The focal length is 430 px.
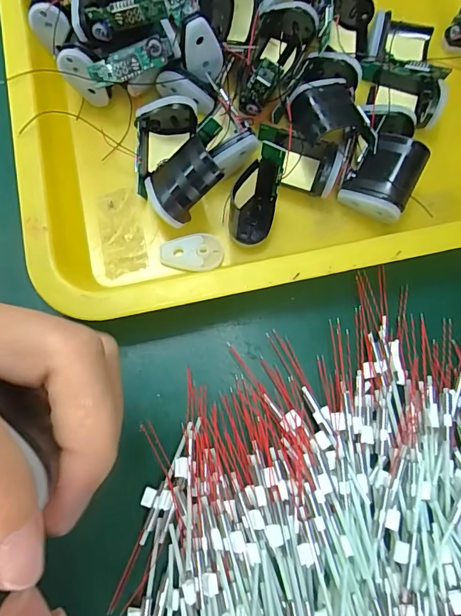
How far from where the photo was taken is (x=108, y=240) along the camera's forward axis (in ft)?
0.794

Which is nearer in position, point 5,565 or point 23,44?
point 5,565

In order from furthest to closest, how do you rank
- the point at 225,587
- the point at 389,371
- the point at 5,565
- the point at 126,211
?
the point at 126,211
the point at 389,371
the point at 225,587
the point at 5,565

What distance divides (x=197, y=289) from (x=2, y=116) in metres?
0.169

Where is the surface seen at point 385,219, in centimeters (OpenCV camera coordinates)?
(8.8, -5.0, 24.2)

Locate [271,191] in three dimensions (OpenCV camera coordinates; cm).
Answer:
(2.3, -6.5, 23.6)

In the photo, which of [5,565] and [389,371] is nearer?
[5,565]

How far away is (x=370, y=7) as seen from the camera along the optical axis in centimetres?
27.2

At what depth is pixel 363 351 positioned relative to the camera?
229 mm

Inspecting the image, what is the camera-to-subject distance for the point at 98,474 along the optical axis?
108 millimetres

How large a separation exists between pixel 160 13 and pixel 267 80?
69 millimetres

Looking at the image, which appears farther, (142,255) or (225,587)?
(142,255)

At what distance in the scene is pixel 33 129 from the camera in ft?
0.738

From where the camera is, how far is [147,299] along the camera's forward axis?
20.6cm

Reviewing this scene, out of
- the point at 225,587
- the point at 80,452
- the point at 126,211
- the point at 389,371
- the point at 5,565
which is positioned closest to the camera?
the point at 5,565

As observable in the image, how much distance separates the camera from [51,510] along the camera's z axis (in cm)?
10.4

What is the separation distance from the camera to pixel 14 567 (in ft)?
0.246

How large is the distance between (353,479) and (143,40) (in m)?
0.250

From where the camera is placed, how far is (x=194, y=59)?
24.6 centimetres

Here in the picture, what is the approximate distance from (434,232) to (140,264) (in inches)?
6.22

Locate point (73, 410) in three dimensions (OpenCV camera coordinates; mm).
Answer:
(-39, 25, 106)

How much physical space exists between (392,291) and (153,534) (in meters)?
0.179

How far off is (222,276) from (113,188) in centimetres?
9.4
